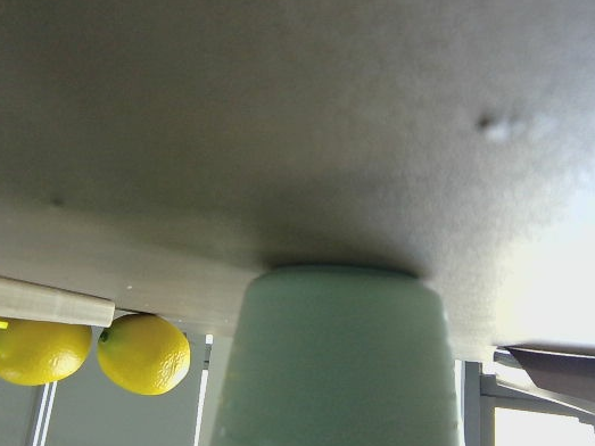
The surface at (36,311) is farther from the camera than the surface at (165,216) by 178 mm.
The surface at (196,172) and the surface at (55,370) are 370 mm apart.
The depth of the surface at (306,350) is 122 mm.
